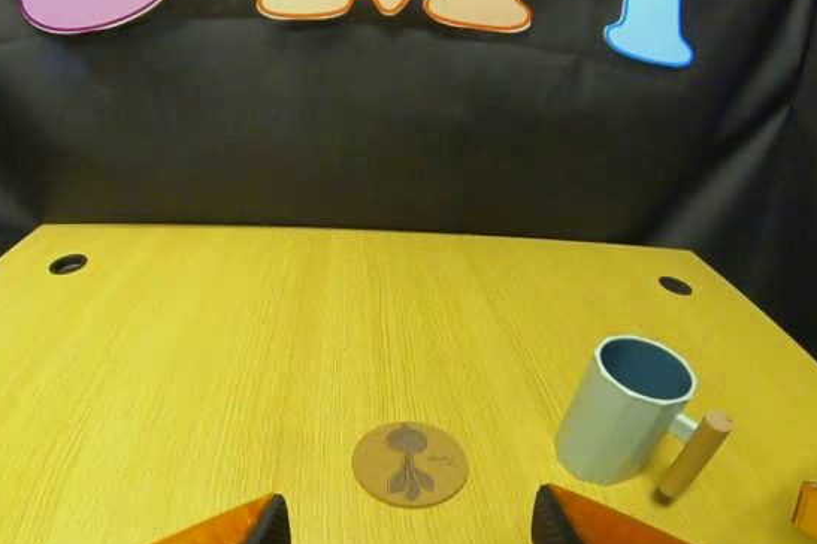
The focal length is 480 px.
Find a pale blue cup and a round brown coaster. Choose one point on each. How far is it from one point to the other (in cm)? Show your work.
Pale blue cup: pixel (625, 408), depth ≈ 26.8 cm
Round brown coaster: pixel (411, 464), depth ≈ 33.0 cm
Gap in the image plane ≈ 14.5 cm
Depth gap = 33.0 − 26.8 = 6.2 cm
Total distance = √(gap in the image plane² + depth gap²) = √(14.5² + 6.2²) = 15.8 cm
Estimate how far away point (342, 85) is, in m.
0.563
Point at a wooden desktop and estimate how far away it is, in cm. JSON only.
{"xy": [176, 378], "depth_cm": 37.3}
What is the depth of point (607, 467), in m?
0.303
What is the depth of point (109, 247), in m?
0.556
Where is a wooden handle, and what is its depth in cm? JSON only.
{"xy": [693, 455], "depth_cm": 25.1}
